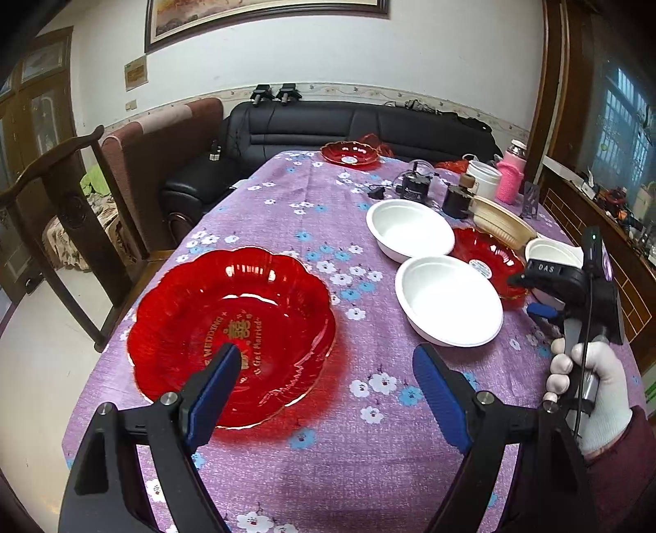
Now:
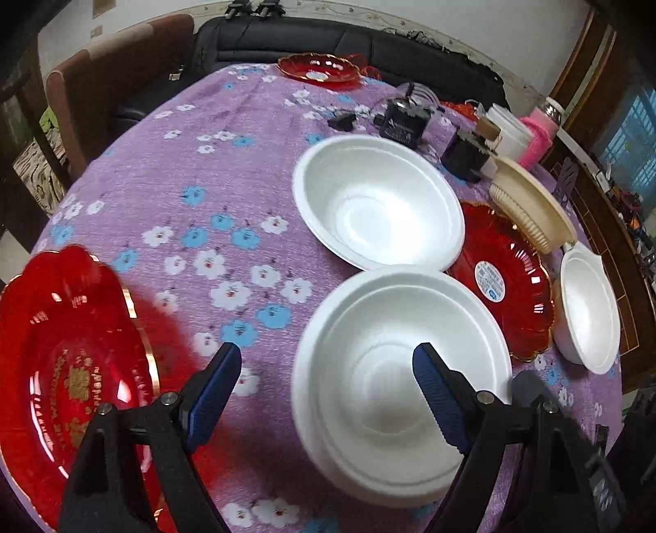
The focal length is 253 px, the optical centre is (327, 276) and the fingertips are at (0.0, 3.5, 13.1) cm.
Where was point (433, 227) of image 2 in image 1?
[439, 242]
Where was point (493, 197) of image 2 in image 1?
[476, 223]
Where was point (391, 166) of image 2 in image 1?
[412, 214]
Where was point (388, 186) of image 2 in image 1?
[412, 226]
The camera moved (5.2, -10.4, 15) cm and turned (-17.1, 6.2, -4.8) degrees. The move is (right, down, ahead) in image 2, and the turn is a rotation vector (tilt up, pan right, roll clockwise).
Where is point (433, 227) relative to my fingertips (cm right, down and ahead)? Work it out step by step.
Same point in image 1: (439, 242)
Lens distortion: small
Corrected for the turn = (439, 242) rotated by (17.1, -6.2, 4.8) degrees = (421, 172)
Disparity in y = 172 - 227 = -55 px
Pixels from centre = 172 - 276 = -104 px
Depth = (focal length * move down - pixels from centre * move ahead) / disparity = (253 * (-10.4) - (-104) * 15) / (-55) = (-2631.2 - (-1560)) / (-55) = -1071.2 / (-55) = 19.5 cm
Right of the camera ~ 8.8 cm
Down from the camera ~ -4.1 cm
From the fingertips = (right, down, depth) - fingertips = (8.8, -4.1, 19.5) - (0.0, 3.5, 13.1) = (8.8, -7.6, 6.4) cm
Between the fingers? no
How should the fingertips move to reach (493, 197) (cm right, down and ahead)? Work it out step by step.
Same point in image 1: (476, 223)
Lens distortion: too large to triangulate
Depth by eye ~ 24.0 cm
Right of the camera ~ 19.6 cm
Down from the camera ~ -9.4 cm
From the fingertips = (right, down, depth) - fingertips = (19.6, -9.4, 24.0) - (0.0, 3.5, 13.1) = (19.6, -12.9, 10.9) cm
Between the fingers? no
